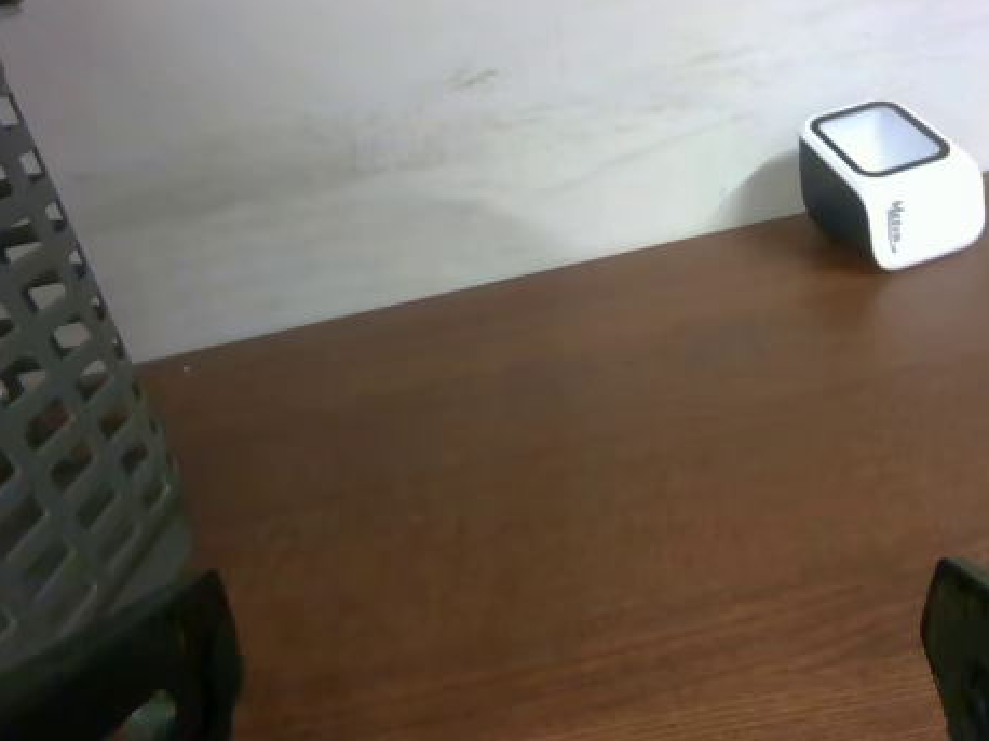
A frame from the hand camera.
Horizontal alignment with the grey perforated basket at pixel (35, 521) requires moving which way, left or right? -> left
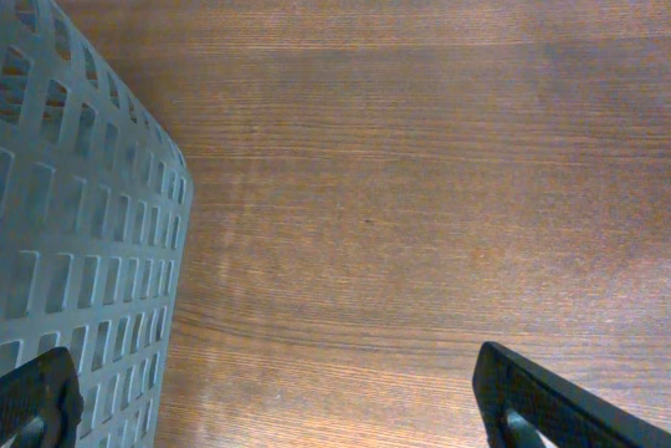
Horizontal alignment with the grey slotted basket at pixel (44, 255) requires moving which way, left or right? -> left
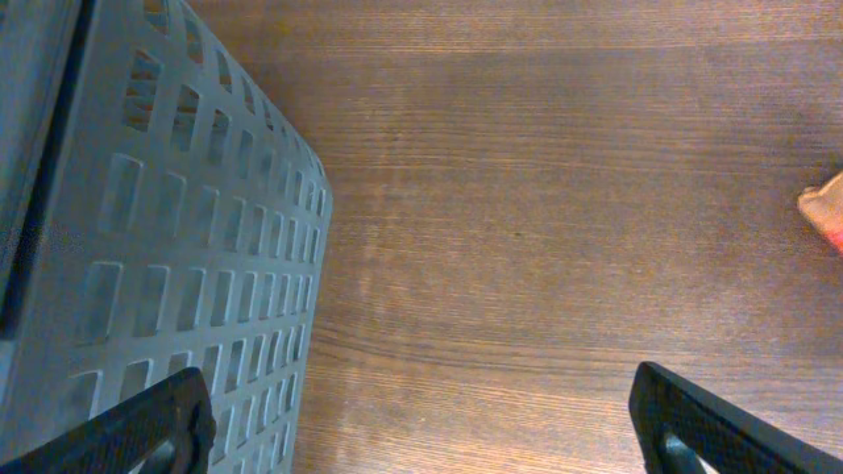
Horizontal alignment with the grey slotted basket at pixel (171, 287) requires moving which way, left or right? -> left
